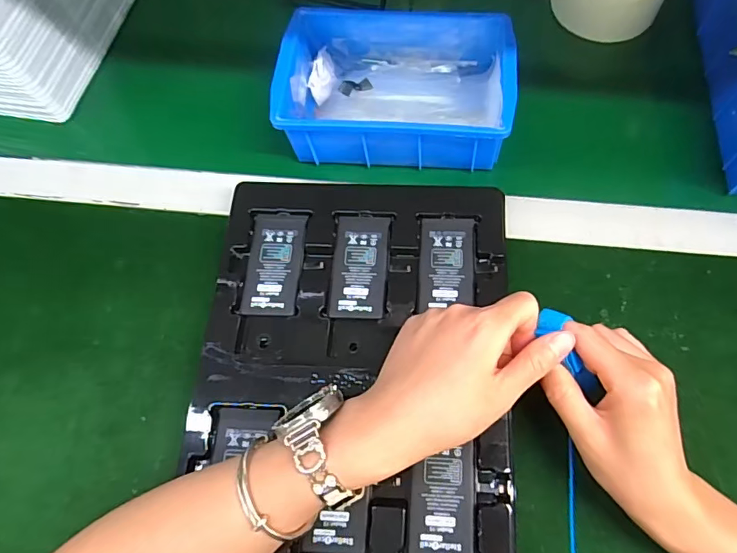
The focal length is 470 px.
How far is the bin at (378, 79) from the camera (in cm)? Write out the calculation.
Edges: (269, 88), (518, 96)
Physical size ~ 23.0 cm
Size in pixels = sqrt((518 - 269)**2 + (96 - 88)**2) = 249 px
Depth = focal length * physical size / size in pixels = 470 * 23.0 / 249 = 43.4 cm
